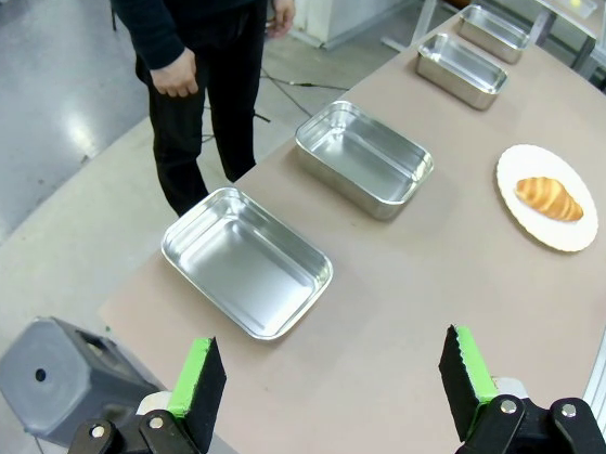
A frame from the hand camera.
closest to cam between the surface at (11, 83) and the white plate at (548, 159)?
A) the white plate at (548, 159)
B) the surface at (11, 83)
A)
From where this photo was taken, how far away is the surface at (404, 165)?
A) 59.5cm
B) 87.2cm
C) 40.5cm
A)
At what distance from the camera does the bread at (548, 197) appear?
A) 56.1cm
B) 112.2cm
A)
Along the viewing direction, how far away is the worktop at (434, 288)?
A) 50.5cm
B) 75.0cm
A)
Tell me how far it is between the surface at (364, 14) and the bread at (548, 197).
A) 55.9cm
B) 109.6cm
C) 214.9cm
C)
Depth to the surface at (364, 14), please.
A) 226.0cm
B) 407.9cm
A)
